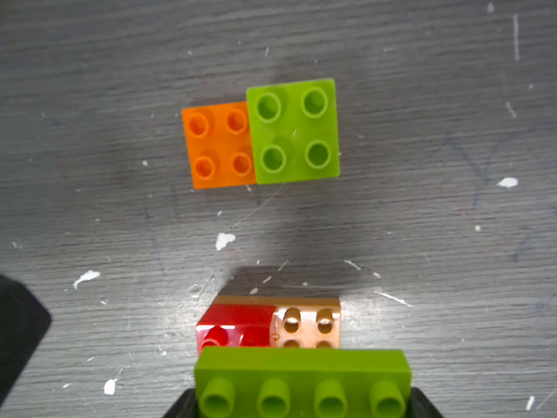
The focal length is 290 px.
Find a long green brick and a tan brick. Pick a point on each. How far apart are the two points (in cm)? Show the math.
Long green brick: pixel (303, 393), depth: about 8.1 cm
Tan brick: pixel (308, 321), depth: about 13.4 cm
Difference in the image plane: about 0.5 cm
Depth difference = 13.4 - 8.1 = 5.3 cm
Straight-line distance = sqrt(difference in the image plane^2 + depth difference^2) = sqrt(0.5^2 + 5.3^2) = 5.3 cm
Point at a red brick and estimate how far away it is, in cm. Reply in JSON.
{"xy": [233, 325], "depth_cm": 12.1}
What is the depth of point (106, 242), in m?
0.143
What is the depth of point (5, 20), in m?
0.123
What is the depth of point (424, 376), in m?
0.153
